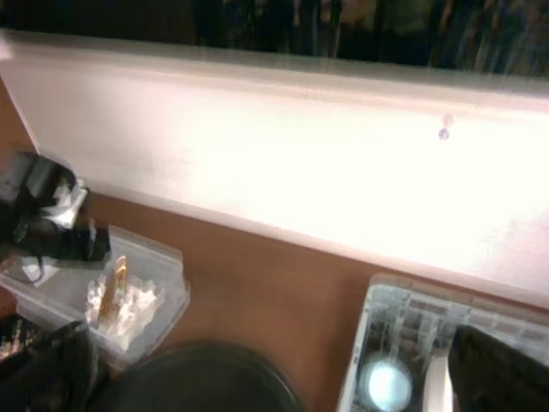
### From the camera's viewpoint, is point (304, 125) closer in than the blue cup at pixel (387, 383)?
no

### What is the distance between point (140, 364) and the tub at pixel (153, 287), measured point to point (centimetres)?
17.8 cm

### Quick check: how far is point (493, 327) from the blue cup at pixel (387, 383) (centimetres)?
23.2 cm

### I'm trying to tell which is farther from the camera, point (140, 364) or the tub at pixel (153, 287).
the tub at pixel (153, 287)

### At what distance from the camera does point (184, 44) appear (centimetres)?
80.6 cm

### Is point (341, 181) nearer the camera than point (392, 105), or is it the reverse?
point (392, 105)

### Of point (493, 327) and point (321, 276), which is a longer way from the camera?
point (321, 276)

